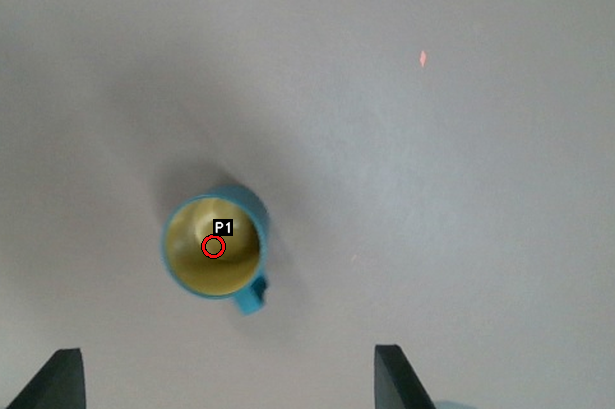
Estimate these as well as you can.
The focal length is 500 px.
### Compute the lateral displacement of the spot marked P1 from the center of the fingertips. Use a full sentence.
Compared with the fingertips, the spot marked P1 sits off to the side by 3.2 cm to the left.

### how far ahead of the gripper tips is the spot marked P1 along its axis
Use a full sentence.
For the fingertips to be even with the spot marked P1, the arm must advance 30.4 cm.

